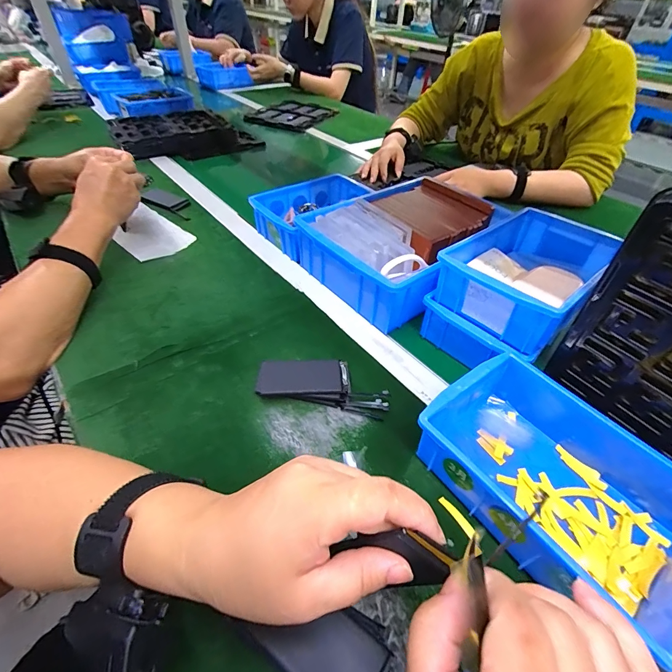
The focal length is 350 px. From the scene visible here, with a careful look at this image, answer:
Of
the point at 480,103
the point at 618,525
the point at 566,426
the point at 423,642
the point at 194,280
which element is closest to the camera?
the point at 423,642

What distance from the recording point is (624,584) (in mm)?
252

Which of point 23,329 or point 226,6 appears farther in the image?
point 226,6

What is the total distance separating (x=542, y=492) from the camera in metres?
0.30

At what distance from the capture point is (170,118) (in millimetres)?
980

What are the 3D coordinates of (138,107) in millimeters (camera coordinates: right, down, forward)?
(-577, -669, 1024)

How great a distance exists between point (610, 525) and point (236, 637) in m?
0.29

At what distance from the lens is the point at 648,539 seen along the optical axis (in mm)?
274

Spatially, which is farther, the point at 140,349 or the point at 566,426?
the point at 140,349

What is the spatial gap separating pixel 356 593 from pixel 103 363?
0.37 metres

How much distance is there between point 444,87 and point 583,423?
0.90 m

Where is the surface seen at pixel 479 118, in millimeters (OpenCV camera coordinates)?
(350, -529, 851)

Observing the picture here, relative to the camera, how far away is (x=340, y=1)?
1349mm

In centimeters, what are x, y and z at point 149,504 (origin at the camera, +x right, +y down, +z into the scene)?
(-10.9, 9.8, 20.4)

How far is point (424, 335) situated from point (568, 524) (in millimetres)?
234

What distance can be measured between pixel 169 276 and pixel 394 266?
329 mm

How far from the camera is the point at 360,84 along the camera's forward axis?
1466 mm

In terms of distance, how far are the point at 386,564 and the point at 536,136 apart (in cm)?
93.1

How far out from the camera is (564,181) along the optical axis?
719 mm

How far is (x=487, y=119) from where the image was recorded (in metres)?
0.84

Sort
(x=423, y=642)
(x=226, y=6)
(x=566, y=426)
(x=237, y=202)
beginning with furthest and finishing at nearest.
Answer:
(x=226, y=6), (x=237, y=202), (x=566, y=426), (x=423, y=642)

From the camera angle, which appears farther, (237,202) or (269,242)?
(237,202)

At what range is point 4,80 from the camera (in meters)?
1.02
